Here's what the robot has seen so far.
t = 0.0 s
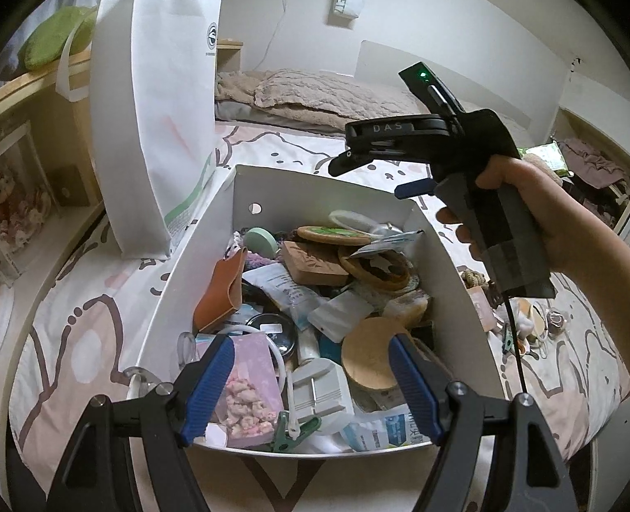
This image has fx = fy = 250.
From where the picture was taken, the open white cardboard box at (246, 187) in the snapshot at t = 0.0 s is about 332 mm away.
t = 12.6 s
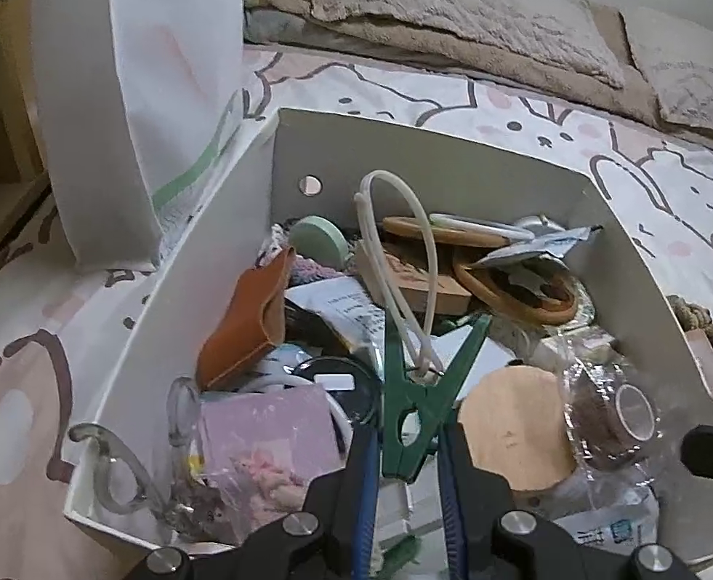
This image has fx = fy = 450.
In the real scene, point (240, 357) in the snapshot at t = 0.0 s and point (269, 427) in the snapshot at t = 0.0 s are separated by 63 mm, point to point.
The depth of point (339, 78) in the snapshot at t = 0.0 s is 838 mm.
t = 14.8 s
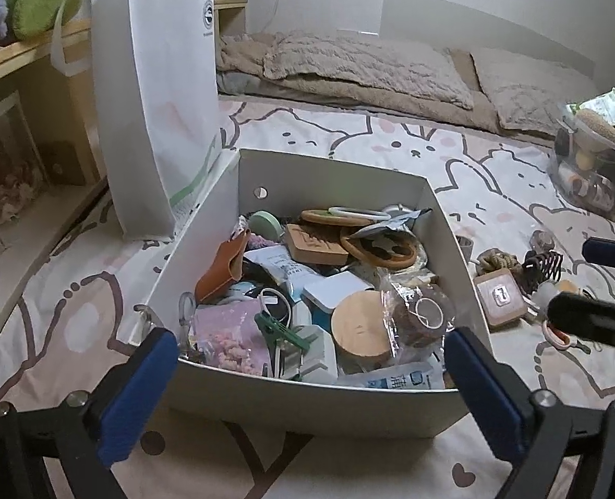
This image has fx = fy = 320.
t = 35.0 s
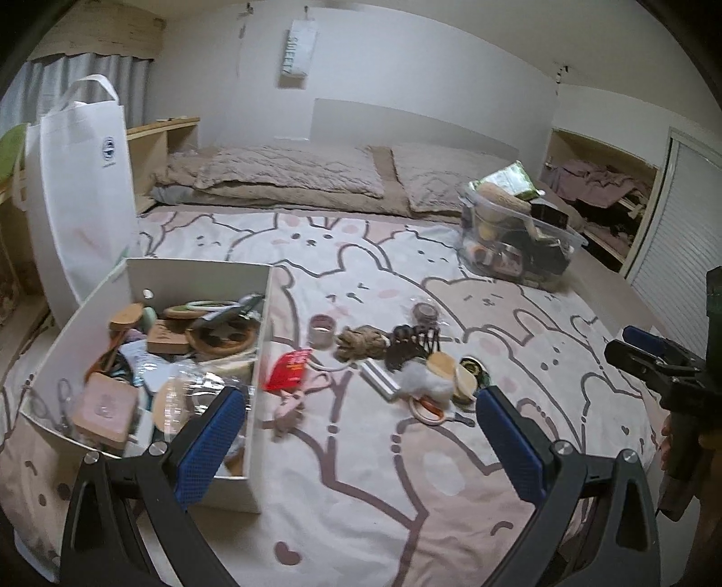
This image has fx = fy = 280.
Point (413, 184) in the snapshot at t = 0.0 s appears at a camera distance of 279 mm.
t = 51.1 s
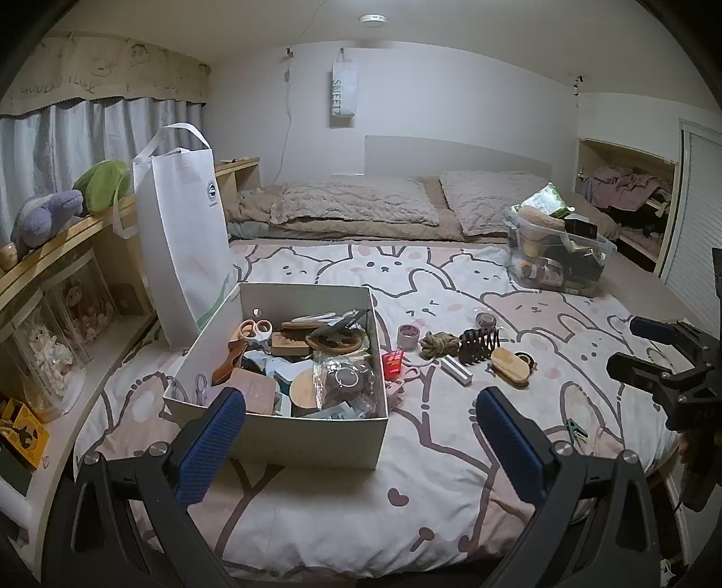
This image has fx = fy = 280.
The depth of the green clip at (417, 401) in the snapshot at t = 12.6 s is 115 mm.
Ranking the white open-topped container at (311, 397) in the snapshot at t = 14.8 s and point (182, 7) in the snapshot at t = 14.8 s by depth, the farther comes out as point (182, 7) in the snapshot at t = 14.8 s.
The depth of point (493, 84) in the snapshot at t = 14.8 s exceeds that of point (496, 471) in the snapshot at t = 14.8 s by 693 mm.
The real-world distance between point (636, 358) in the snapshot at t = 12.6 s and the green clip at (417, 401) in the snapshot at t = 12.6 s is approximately 199 mm.
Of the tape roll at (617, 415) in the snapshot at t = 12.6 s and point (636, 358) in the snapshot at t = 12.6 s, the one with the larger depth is point (636, 358) in the snapshot at t = 12.6 s.
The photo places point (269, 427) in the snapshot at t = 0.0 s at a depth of 154 mm.
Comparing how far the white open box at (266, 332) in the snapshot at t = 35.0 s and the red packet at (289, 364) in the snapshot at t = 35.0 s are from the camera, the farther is the red packet.
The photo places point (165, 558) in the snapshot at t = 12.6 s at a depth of 67 mm.
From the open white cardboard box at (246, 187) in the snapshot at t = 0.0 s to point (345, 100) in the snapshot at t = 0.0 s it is 668 mm.
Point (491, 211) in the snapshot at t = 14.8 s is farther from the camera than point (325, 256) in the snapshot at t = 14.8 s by 202 mm.
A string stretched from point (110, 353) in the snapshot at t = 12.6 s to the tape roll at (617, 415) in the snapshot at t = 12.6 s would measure 302 mm.
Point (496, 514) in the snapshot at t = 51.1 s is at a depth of 250 mm.
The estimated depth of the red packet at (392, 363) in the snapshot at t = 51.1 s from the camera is 475 mm.
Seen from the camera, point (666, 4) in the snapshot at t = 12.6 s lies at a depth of 895 mm.
